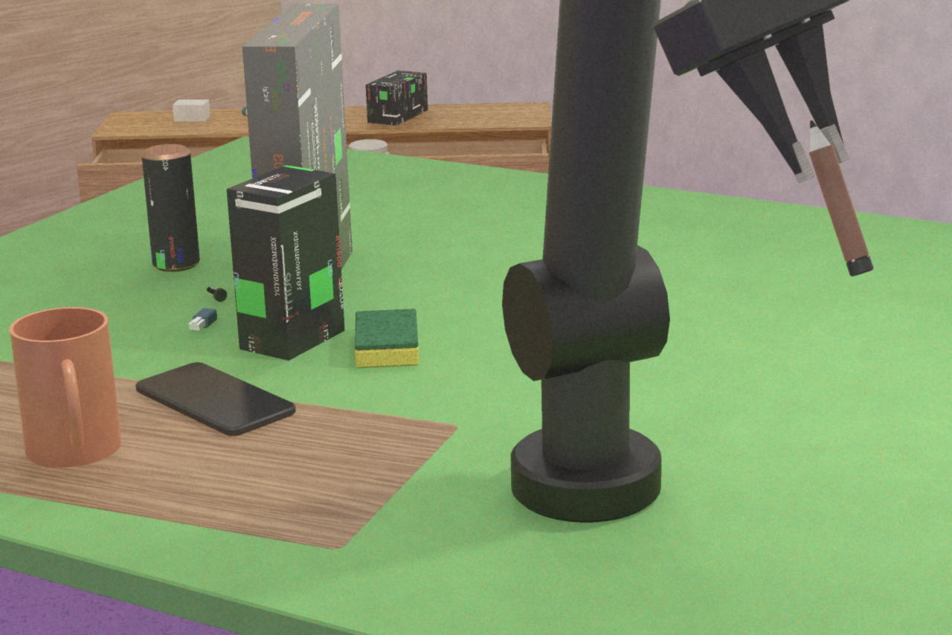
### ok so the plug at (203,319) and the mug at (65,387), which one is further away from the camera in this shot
The plug

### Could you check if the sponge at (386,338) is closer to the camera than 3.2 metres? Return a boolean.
True

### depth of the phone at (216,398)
Around 1.61 metres

